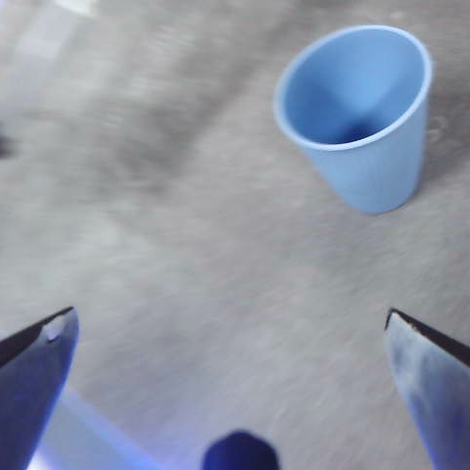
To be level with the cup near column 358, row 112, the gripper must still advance 18.8cm.
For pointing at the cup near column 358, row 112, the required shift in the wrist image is up.
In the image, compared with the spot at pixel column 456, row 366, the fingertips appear higher.
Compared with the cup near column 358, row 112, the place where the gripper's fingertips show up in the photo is lower.
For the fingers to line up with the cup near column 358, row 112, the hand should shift 8.3cm right.
